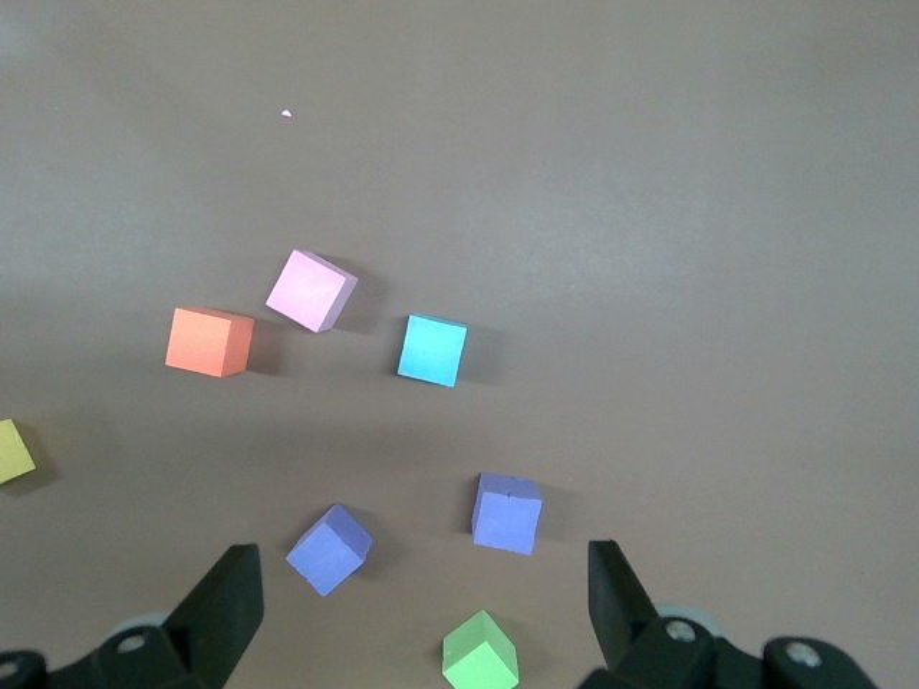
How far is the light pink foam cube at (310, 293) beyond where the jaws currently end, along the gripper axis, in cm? 40.0
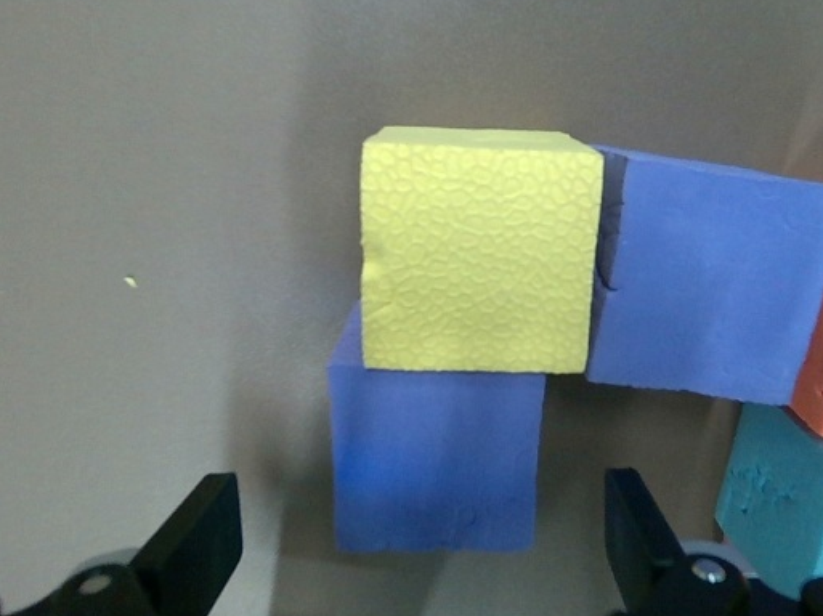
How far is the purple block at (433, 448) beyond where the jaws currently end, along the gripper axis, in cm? 0.9
